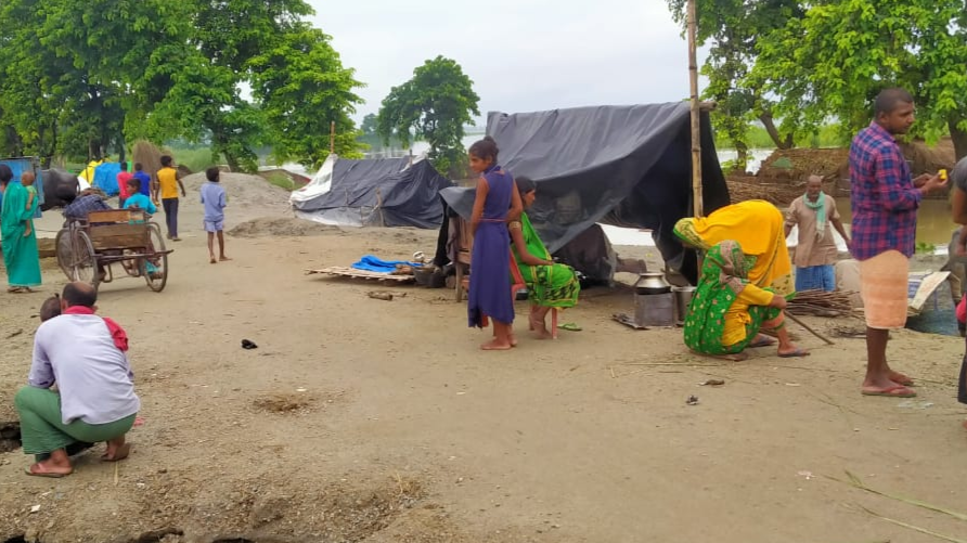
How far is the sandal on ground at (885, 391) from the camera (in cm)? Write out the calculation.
Edge pixels: (861, 391), (915, 391)
Real size ~ 31.5 cm
Size in pixels = 915 - 861 = 54 px
Focal length ~ 900 px
Depth = focal length * real size / size in pixels = 900 * 31.5 / 54 = 525.0 cm
